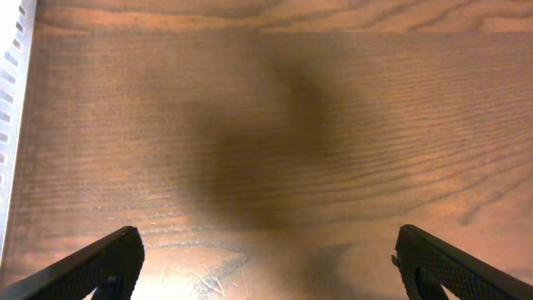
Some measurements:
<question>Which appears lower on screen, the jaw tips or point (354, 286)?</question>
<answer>point (354, 286)</answer>
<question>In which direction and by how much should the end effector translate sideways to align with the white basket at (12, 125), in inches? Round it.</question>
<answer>7 in left</answer>
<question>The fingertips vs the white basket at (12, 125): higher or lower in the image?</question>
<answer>lower</answer>
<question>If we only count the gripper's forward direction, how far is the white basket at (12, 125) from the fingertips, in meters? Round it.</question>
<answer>0.11 m</answer>
